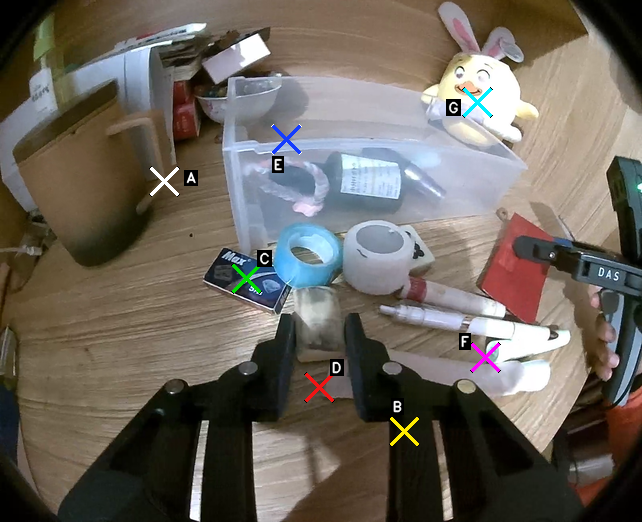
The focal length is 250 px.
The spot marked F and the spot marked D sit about 111 mm from each other.
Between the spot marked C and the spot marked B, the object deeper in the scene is the spot marked C.
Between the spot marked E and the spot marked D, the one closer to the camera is the spot marked D.
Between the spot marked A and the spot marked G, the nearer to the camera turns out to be the spot marked A.
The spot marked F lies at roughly 129 mm from the camera.
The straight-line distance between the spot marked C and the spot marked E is 187 mm.
